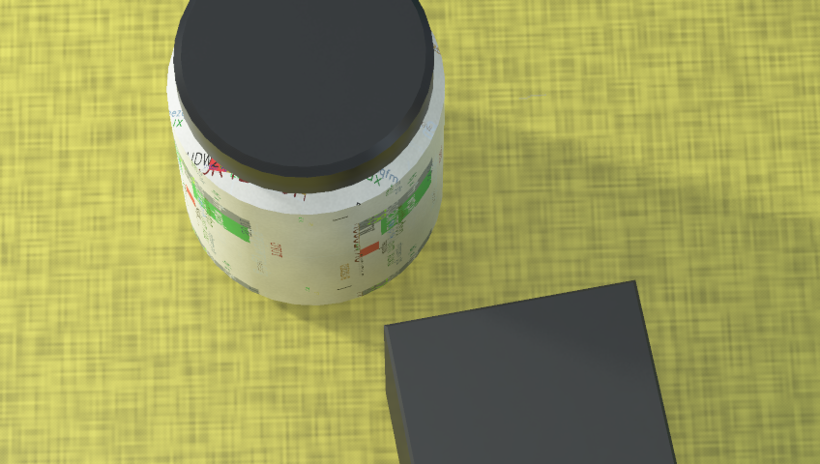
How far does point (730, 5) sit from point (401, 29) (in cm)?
13.9

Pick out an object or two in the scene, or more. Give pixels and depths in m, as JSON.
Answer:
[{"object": "jar", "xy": [308, 140], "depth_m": 0.819}]

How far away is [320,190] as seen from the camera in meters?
0.827

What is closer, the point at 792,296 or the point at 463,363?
the point at 463,363

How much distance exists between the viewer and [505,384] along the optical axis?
0.837m

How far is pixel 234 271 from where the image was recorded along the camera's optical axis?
0.892m

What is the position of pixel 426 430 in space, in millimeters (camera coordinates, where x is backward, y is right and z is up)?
(-833, 4, -49)

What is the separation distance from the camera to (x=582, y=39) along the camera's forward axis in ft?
3.053

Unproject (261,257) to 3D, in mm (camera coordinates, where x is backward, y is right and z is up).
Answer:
(-869, -38, -7)

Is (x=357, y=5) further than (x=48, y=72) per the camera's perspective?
No

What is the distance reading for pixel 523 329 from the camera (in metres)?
0.842

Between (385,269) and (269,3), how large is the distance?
0.300 ft

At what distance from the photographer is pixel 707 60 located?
92.8cm

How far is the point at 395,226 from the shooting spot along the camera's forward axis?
2.838ft

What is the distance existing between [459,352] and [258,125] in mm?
76

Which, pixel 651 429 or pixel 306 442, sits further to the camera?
pixel 306 442

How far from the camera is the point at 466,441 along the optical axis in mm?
832

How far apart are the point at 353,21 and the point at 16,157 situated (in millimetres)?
132
